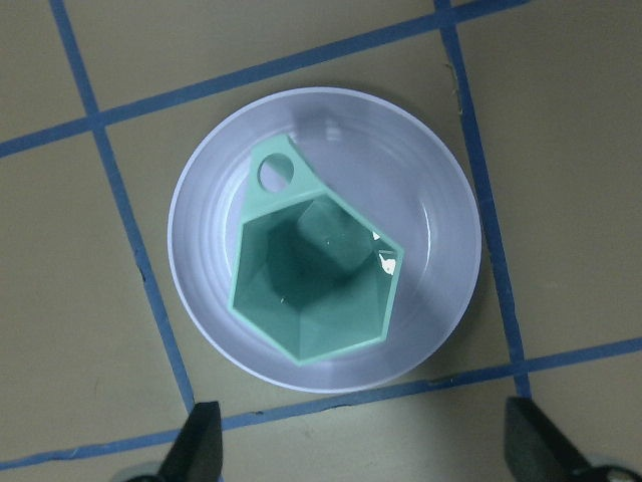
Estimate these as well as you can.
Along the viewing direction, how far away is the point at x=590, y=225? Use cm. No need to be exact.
Roughly 30 centimeters from the viewpoint.
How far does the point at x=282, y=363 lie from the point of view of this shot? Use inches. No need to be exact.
I'd estimate 13 inches.
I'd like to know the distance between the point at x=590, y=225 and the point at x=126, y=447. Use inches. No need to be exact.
The distance is about 15 inches.
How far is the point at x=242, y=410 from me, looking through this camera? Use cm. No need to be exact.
About 35 centimeters from the camera.
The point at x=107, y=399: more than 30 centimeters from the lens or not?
yep
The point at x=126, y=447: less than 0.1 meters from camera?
nope
